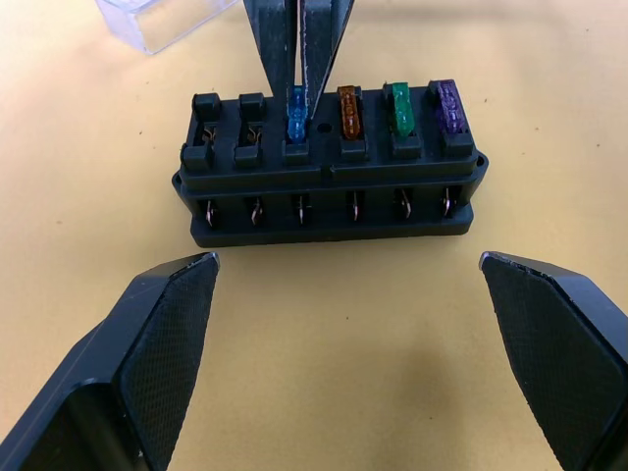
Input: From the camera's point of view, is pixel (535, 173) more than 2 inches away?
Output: Yes.
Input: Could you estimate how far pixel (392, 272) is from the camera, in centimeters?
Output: 12.6 centimeters.
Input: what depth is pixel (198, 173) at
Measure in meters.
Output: 0.117 meters.
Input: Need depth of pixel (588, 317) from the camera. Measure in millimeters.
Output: 63 millimeters.
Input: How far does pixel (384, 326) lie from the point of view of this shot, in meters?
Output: 0.115 meters.
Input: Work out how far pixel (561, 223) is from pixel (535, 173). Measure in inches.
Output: 0.9 inches.
